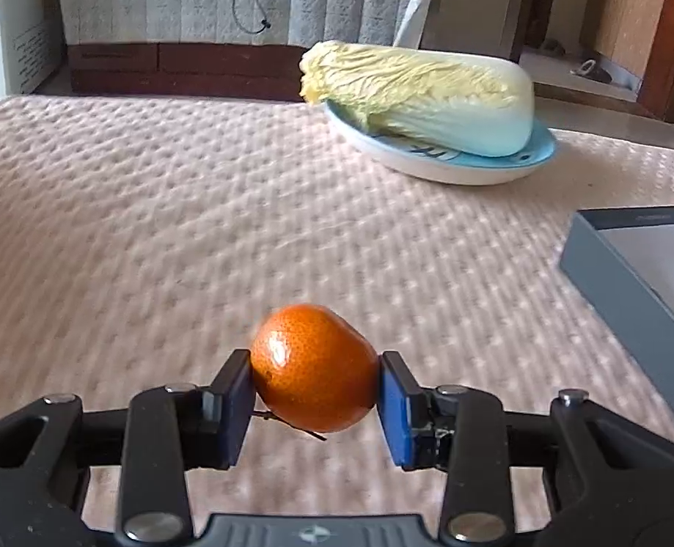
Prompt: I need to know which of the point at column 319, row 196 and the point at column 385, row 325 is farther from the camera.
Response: the point at column 319, row 196

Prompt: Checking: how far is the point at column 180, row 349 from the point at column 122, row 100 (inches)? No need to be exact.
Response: about 13 inches

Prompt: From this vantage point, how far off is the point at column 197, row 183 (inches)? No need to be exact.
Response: about 15 inches

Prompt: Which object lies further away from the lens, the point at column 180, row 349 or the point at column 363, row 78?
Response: the point at column 363, row 78

